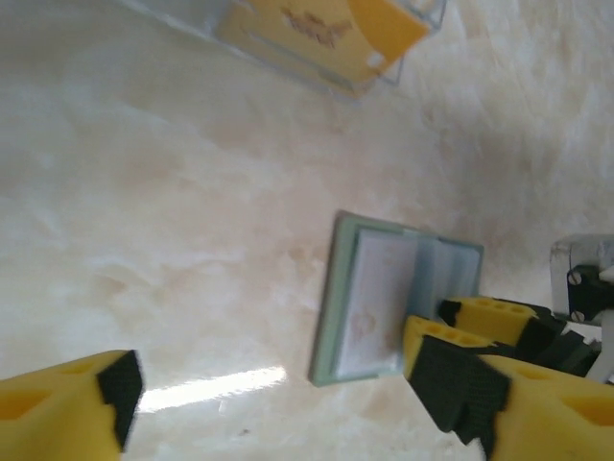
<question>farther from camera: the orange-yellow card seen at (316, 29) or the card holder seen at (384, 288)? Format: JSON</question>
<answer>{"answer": "card holder"}</answer>
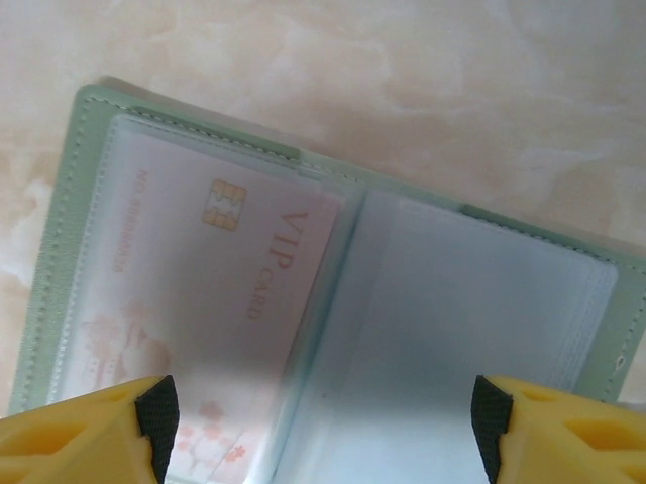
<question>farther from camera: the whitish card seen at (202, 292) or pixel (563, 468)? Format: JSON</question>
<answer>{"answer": "whitish card seen at (202, 292)"}</answer>
